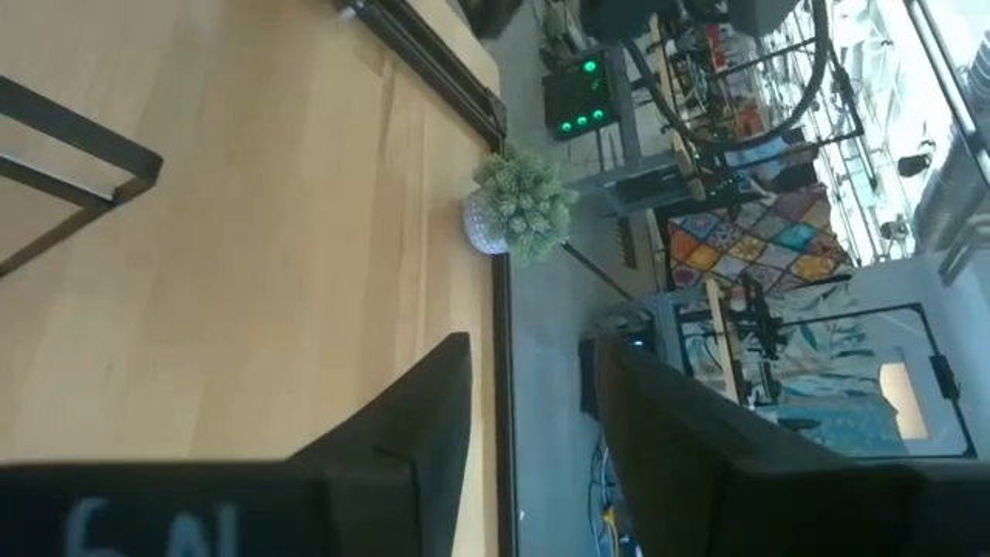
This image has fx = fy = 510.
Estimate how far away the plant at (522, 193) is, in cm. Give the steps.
Physical size ≈ 14.0 cm
Edges: (495, 154), (558, 245)
Size in the image = √((558 - 495)² + (245 - 154)²) = 111 px
Distance from the camera = focal length × physical size / size in the image = 510 × 14.0 / 111 = 64.3 cm
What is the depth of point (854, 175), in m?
3.720
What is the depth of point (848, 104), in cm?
372.9
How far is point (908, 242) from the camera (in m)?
3.513
